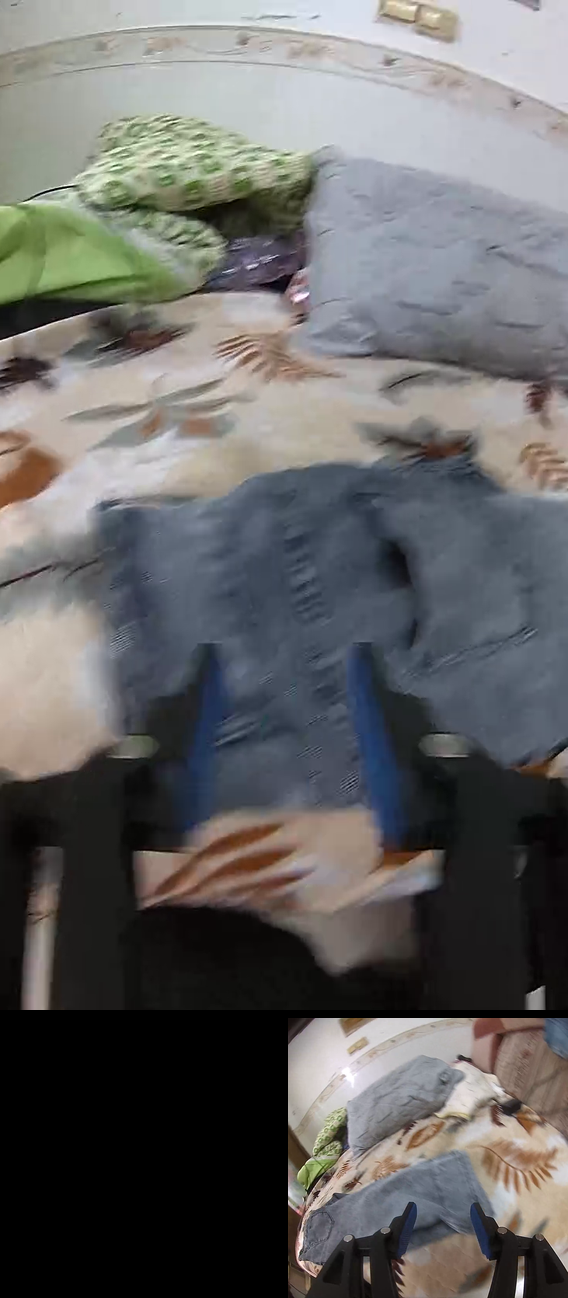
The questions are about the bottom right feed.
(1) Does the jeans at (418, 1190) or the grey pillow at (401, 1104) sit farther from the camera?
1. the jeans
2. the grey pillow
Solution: 2.
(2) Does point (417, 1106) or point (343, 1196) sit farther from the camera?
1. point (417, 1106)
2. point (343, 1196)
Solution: 1.
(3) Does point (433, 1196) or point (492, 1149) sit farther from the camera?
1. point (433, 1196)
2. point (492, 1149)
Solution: 2.
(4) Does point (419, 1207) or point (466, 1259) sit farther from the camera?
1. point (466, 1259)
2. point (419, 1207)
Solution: 2.
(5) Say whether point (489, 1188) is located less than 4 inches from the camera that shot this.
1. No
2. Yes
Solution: 1.
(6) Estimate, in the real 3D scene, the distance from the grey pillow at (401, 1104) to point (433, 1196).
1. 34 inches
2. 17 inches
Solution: 2.
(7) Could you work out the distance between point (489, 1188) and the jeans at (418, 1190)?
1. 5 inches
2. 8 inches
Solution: 1.
